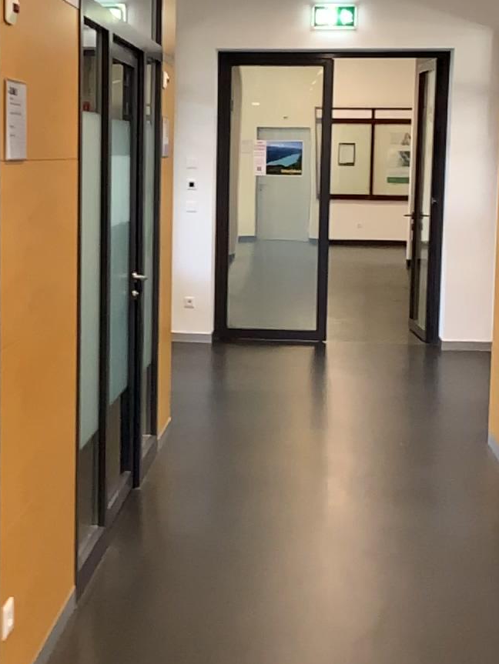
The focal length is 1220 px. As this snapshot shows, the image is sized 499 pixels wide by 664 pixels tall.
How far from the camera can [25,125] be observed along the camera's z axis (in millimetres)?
3470

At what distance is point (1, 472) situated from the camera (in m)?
3.49

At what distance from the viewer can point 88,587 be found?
445 cm

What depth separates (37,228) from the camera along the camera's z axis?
3.62m
